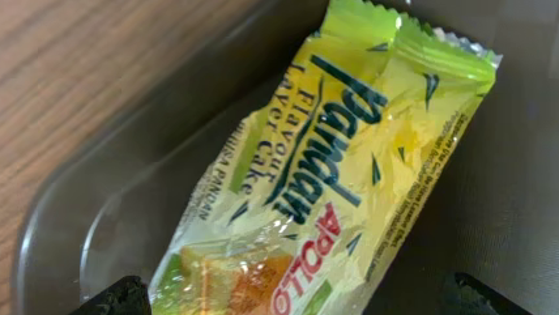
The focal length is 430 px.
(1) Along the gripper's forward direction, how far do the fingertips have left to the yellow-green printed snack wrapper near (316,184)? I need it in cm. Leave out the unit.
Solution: 2
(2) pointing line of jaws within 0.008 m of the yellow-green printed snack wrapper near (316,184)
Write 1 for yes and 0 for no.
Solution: 0
